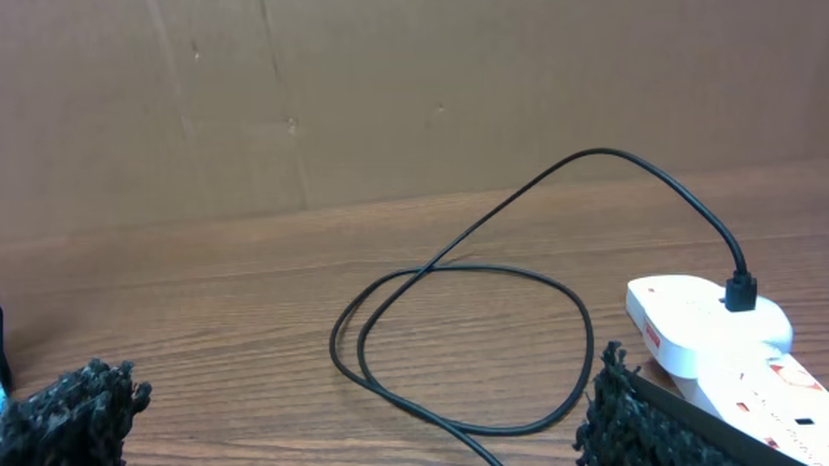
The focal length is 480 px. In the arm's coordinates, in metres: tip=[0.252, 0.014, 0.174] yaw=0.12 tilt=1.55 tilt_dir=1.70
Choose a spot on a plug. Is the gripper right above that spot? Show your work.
Plug: pixel (743, 282)
Where the gripper would land: below the image
Gap right in the image ≈ 0.196 m
Gap up in the image ≈ 0.154 m
Image right, in the arm's axes = (cos(yaw), sin(yaw)) = (cos(0.12), sin(0.12)) = (0.993, 0.120)
Image up, in the arm's axes = (-sin(yaw), cos(yaw)) = (-0.120, 0.993)
Move = gap right × image right + gap up × image up = 0.196 × (0.993, 0.120) + 0.154 × (-0.120, 0.993) = (0.176, 0.176) m
Target = tip + move = (0.252, 0.014) + (0.176, 0.176) = (0.428, 0.190) m
Length of the move = √(0.176² + 0.176²) = 0.249 m
Lined up (within 0.02 m)? 0.249 ≥ 0.02, so no
